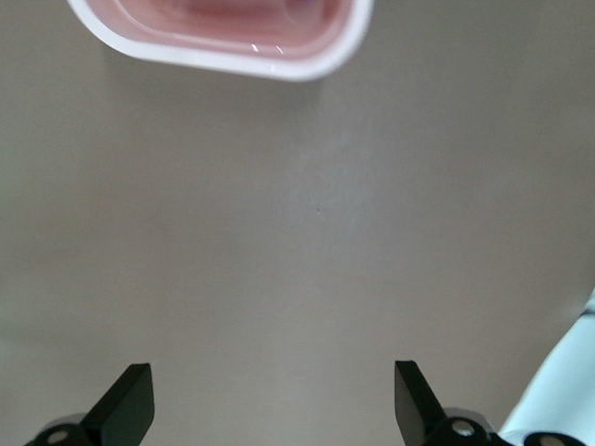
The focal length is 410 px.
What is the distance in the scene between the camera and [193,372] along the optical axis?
28.13 inches

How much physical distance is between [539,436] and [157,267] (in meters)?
0.575

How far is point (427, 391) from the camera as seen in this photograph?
12.5cm

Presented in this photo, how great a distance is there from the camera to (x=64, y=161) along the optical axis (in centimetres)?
53.2

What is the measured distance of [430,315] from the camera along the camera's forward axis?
635 mm

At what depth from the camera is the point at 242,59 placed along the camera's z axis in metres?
0.332

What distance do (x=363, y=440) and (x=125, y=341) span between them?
48.3cm

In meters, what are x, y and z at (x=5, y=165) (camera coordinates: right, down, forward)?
(-0.384, -0.075, 0.537)

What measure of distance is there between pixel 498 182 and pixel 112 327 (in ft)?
2.041

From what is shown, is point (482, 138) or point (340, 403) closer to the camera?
point (482, 138)

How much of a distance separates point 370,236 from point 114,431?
0.479 m

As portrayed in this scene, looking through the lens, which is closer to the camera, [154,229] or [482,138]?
[482,138]

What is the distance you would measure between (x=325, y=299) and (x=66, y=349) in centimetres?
45.3

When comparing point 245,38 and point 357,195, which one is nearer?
point 245,38

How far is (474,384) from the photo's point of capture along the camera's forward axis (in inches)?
27.82

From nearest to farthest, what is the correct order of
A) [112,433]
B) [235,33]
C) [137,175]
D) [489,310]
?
[112,433]
[235,33]
[137,175]
[489,310]

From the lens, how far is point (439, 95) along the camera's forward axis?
1.563 ft

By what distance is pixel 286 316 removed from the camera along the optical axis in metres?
0.646

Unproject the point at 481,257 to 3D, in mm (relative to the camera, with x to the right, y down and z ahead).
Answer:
(263, 50, 582)

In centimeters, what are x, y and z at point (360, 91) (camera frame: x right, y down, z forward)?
(7.4, -15.4, 47.7)

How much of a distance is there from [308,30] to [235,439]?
74.0 cm

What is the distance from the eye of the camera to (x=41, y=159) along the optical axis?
0.531 m

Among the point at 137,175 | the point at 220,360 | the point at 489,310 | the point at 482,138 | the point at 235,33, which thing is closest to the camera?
the point at 235,33
